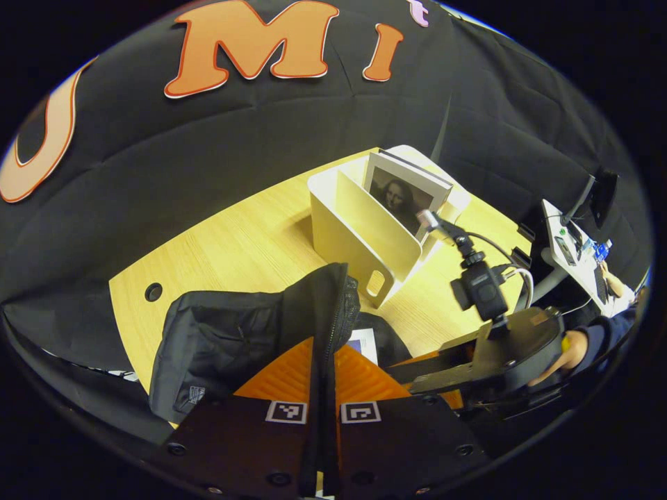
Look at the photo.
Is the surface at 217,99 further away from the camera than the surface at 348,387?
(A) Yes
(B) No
A
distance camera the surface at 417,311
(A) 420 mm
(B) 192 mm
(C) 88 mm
A
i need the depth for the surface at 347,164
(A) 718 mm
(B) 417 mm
B
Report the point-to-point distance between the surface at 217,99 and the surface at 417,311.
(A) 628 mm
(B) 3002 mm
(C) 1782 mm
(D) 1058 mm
A
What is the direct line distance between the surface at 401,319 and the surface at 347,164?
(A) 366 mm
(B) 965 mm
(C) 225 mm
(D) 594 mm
A
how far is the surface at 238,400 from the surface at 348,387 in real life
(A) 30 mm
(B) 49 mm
B
